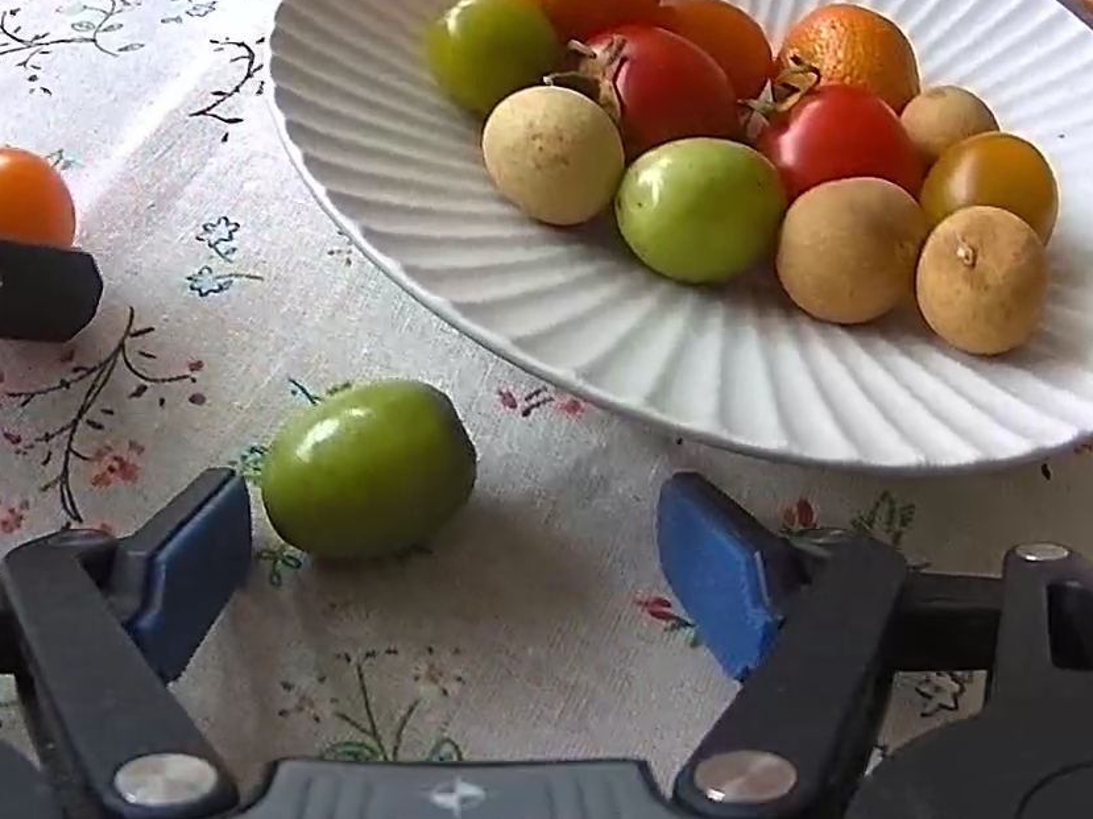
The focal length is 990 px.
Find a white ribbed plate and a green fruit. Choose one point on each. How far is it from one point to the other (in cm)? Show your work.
White ribbed plate: pixel (736, 371), depth ≈ 14.6 cm
Green fruit: pixel (369, 472), depth ≈ 14.0 cm
Gap in the image plane ≈ 5.7 cm
Depth gap = 14.6 − 14.0 = 0.6 cm
Distance = √(gap in the image plane² + depth gap²) = √(5.7² + 0.6²) = 5.7 cm
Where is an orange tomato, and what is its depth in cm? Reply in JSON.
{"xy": [3, 193], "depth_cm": 16.9}
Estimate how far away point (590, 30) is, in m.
0.20
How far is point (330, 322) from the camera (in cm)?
18.8
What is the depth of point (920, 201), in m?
0.17
